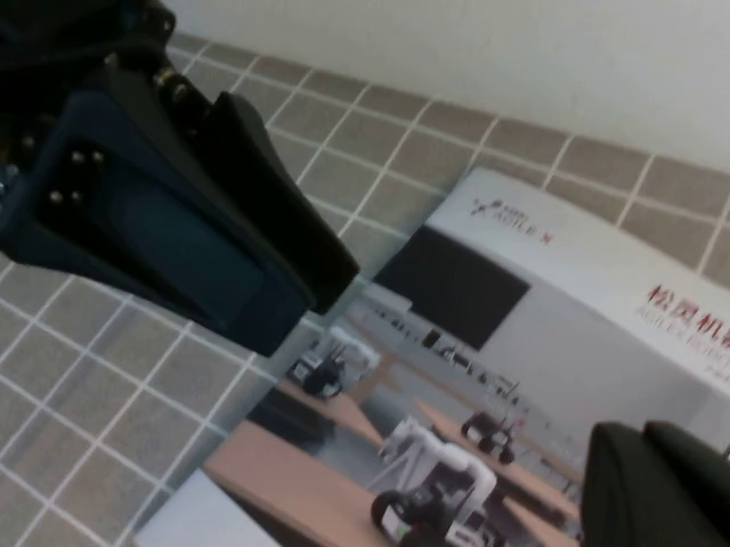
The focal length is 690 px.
1. If I'm looking through this camera, how far away is the spot at pixel x=493, y=376, in millimeters?
375 mm
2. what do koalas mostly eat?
koalas mostly eat eucalyptus leaves.
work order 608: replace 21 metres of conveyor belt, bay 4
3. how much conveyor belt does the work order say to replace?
21 metres
4. how far away is the book at x=559, y=353 from the camera in this shot
(Unit: millimeters)
377 mm
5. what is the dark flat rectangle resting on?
it's on top of the printed brochure or booklet.
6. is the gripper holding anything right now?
no, nothing
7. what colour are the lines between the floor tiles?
white or off-white
